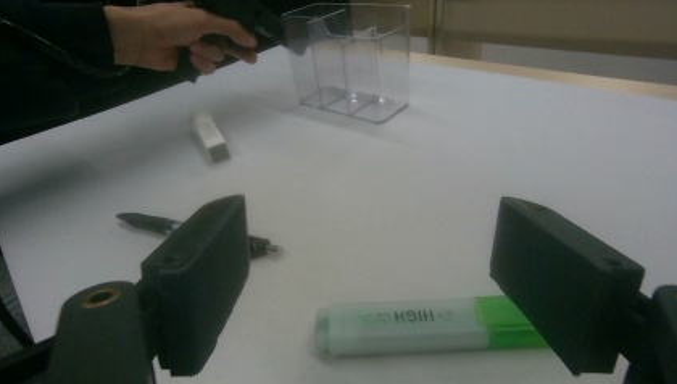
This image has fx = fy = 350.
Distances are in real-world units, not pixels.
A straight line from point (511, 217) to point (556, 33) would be 171 centimeters long.
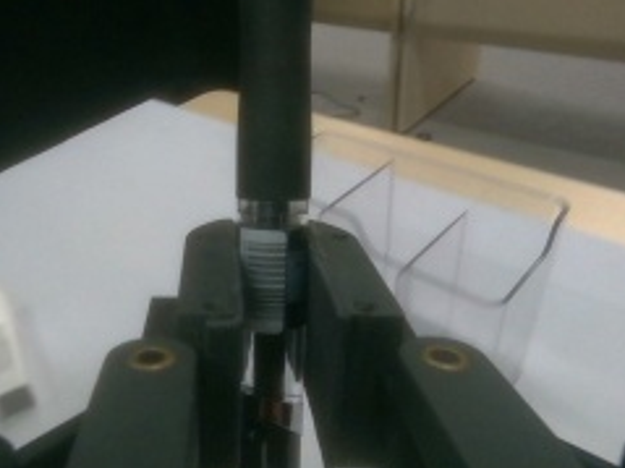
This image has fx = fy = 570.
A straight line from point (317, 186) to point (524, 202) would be 22 centimeters long.
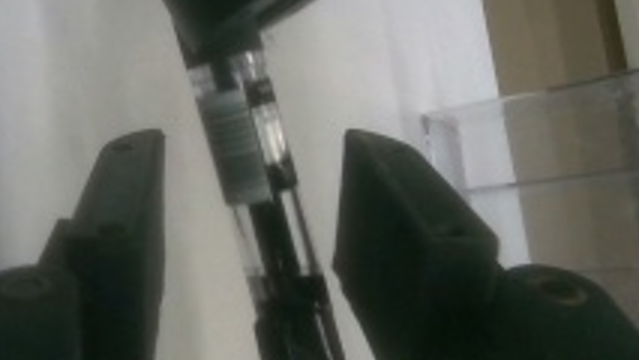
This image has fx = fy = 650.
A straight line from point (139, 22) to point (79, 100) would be 3 centimeters long.
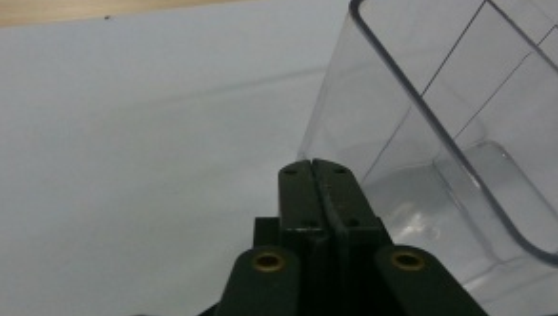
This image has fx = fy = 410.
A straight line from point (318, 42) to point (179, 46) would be 8 centimeters long.
